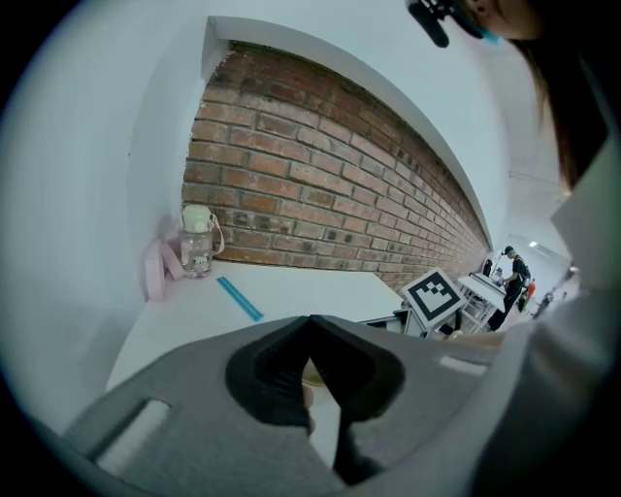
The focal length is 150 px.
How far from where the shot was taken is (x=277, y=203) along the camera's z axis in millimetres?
440

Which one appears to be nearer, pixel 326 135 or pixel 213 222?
pixel 213 222

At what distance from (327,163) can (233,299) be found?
0.484 m

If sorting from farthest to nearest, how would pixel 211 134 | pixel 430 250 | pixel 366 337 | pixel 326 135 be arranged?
1. pixel 430 250
2. pixel 326 135
3. pixel 211 134
4. pixel 366 337

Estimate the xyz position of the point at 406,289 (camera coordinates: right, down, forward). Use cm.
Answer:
(13.1, 5.8, 17.6)

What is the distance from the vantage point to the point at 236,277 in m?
0.402

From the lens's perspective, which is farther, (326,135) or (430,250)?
(430,250)

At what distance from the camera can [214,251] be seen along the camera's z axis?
0.386 meters

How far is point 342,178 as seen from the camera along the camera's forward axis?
0.476 meters

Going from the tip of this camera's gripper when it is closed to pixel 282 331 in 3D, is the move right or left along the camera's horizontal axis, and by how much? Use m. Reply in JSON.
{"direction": "left", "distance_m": 0.024}

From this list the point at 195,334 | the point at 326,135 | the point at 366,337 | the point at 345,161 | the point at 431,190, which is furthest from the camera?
the point at 431,190

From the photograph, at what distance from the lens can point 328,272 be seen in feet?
1.963

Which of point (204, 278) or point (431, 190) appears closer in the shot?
point (204, 278)

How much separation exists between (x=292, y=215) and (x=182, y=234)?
1.038 ft

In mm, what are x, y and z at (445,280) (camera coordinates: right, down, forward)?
(180, 44, 152)

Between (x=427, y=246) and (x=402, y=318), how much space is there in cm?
95.0

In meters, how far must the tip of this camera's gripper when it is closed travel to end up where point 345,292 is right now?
0.413

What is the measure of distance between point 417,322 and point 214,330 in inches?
13.20

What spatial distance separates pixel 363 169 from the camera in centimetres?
48.7

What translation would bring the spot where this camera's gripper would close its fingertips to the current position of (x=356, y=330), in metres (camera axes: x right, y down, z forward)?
(0.020, -0.004, -0.031)

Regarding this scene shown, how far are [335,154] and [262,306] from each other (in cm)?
50.3

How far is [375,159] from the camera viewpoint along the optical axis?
0.486 meters

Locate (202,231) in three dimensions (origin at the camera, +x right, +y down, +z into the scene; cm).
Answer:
(-25.2, -3.7, 29.7)

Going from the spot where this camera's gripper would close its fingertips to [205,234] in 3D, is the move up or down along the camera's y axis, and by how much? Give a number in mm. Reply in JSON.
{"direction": "up", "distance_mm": 85}

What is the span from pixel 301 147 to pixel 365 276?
0.589 m

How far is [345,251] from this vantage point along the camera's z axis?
0.608 metres

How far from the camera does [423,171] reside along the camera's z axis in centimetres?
58.5
